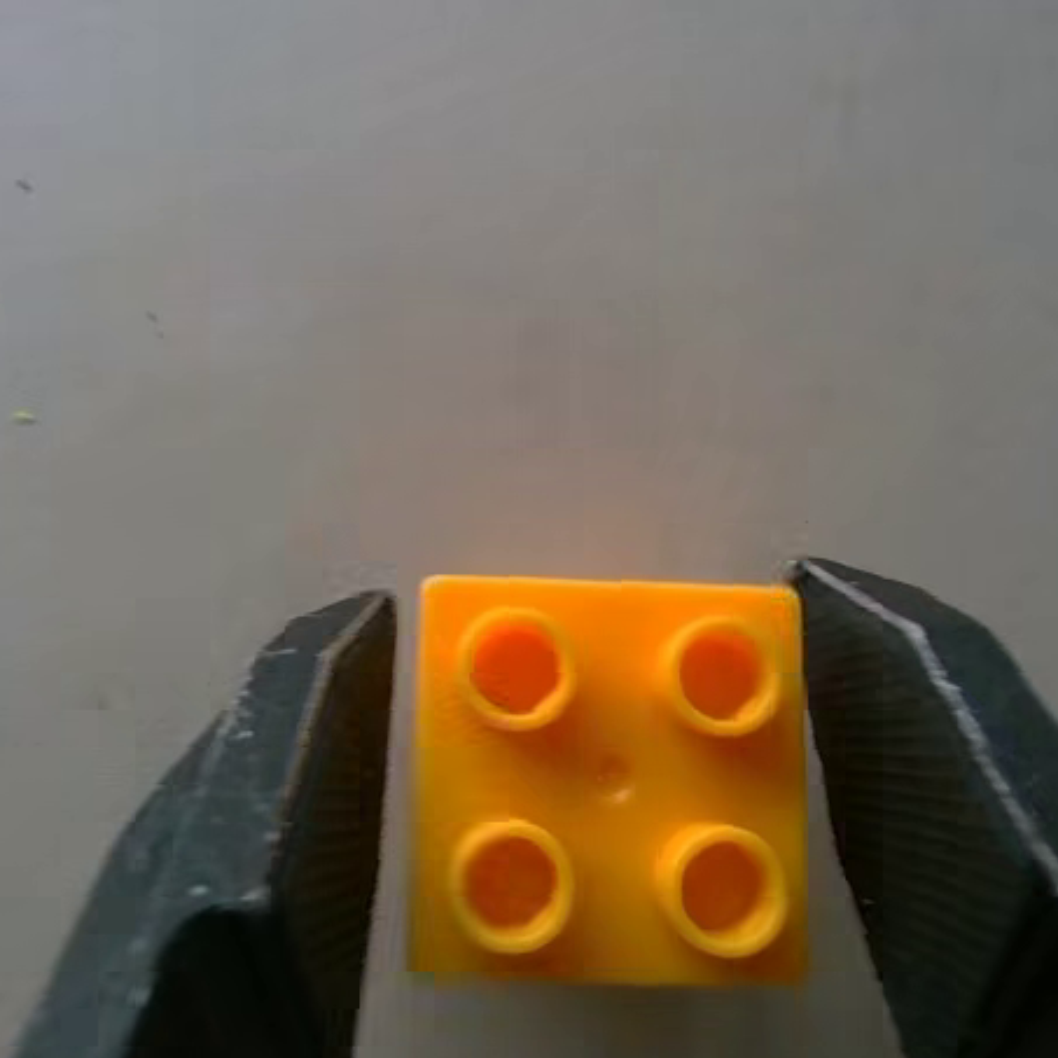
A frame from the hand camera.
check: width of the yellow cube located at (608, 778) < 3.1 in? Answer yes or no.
Yes
